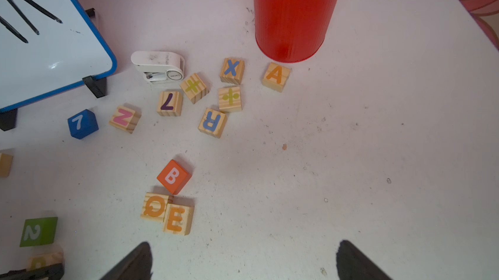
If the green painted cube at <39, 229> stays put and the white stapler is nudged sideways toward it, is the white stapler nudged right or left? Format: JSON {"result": "left"}
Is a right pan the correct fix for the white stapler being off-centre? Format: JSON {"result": "no"}
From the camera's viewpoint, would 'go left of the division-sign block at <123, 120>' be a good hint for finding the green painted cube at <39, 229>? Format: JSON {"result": "yes"}
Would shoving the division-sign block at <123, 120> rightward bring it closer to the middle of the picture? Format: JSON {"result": "yes"}
